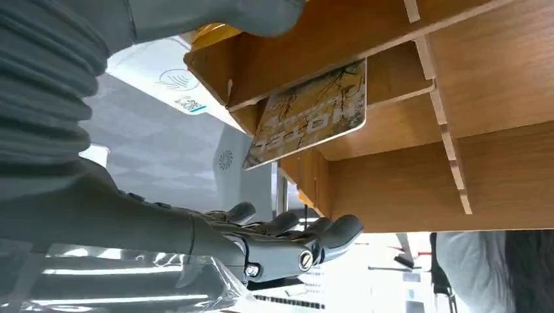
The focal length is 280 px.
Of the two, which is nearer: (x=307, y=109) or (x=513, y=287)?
(x=307, y=109)

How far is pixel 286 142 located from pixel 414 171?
13.1 cm

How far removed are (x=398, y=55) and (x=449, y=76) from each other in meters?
0.045

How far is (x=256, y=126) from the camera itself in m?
0.168

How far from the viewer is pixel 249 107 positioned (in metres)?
0.165

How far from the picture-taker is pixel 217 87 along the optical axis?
0.480 feet

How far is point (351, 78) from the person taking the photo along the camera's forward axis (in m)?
0.107

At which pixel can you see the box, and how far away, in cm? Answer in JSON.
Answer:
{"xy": [497, 78], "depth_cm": 14.6}

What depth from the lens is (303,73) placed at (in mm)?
124

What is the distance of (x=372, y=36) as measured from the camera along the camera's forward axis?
0.353ft

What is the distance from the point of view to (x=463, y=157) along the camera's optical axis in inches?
7.15

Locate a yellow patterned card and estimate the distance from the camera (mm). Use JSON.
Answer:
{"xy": [314, 114], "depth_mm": 106}

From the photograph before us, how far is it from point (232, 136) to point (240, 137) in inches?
1.98

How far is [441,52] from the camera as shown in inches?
5.52

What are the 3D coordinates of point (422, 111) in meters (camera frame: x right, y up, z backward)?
(0.090, 0.029, -0.175)

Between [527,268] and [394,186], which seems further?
[527,268]

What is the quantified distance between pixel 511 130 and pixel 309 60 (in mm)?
140

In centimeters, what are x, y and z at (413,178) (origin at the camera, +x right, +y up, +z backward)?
(9.5, -1.4, -19.6)

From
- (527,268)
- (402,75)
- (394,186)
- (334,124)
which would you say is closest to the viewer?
(334,124)
